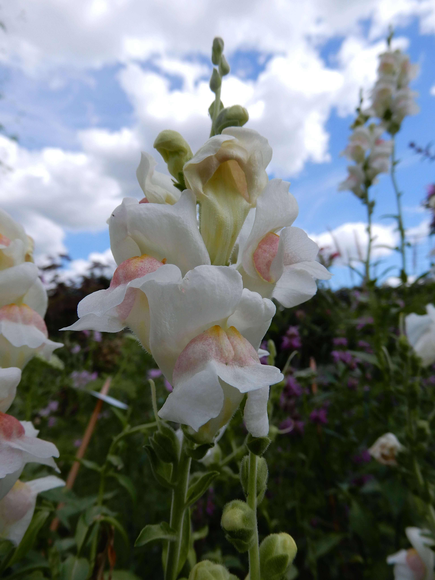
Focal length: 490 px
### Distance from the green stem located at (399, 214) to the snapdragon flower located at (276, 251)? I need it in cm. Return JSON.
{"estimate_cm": 44.6}

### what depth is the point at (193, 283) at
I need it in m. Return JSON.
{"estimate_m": 0.127}

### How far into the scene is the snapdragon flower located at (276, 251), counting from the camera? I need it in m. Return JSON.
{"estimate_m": 0.147}

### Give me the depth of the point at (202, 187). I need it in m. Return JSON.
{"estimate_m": 0.154}

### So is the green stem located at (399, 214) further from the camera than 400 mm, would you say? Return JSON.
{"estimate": true}

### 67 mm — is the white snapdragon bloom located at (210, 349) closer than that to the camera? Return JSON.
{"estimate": false}

